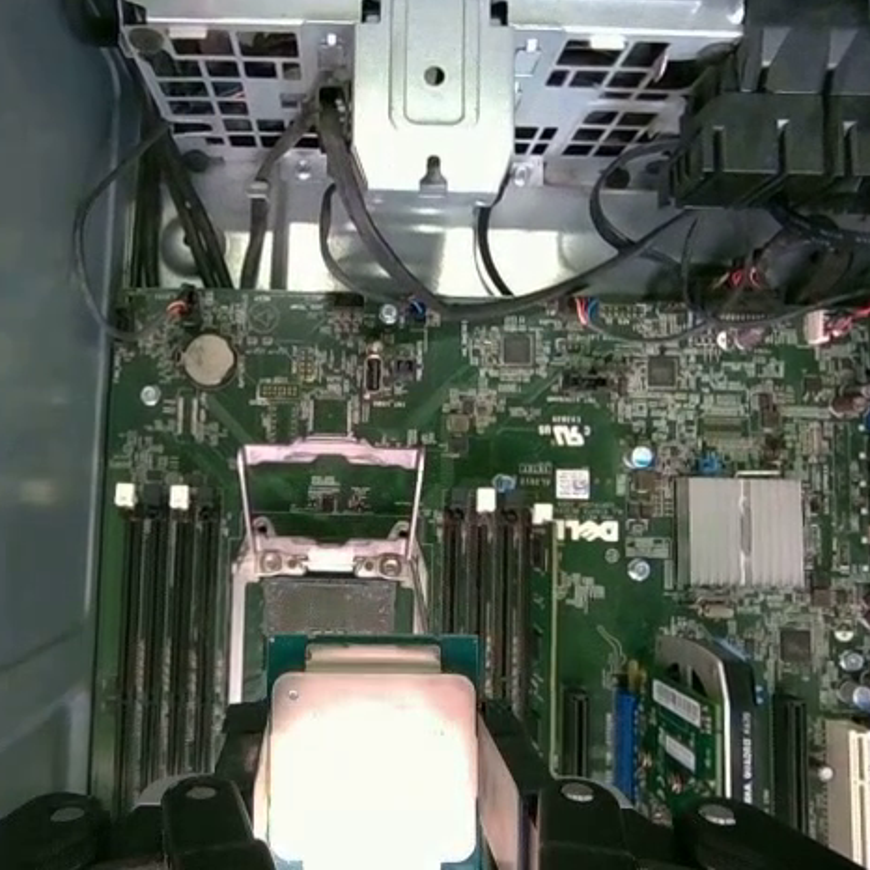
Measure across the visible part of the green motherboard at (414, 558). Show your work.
True span: about 29.9 cm
Opposite edges: (104, 543), (868, 580)
Apparent span = sqrt((868 - 104)^2 + (580 - 543)^2) = 765 px
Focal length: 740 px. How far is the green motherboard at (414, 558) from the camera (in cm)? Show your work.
Distance from the camera = focal length * true span / apparent span = 740 * 29.9 / 765 = 28.9 cm
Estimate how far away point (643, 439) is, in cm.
29.2
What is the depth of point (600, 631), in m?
0.287
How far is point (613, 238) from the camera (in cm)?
28.7
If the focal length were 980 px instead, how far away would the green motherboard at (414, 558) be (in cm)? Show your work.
Distance from the camera = focal length * true span / apparent span = 980 * 29.9 / 765 = 38.3 cm
